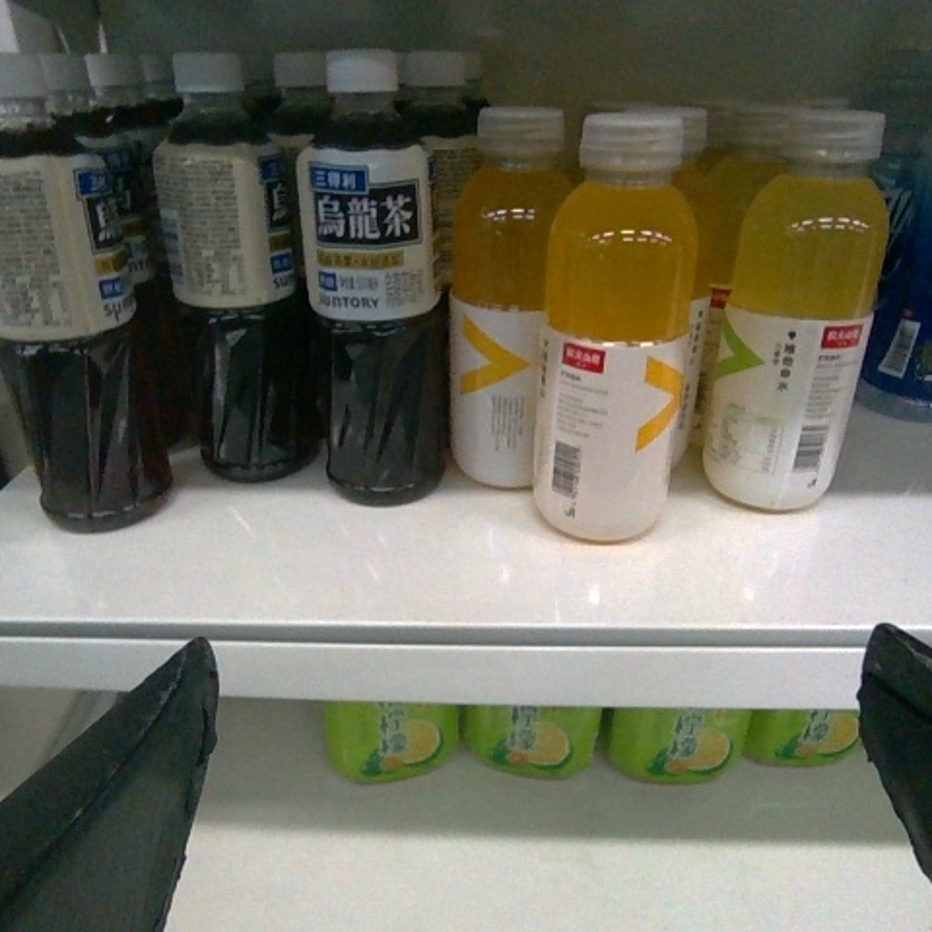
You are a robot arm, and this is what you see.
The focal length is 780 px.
The fingertips would come level with the yellow bottle at [624, 247] after a forward move of 244 millimeters.
The lateral correction needed for the yellow bottle at [624, 247] is to the right.
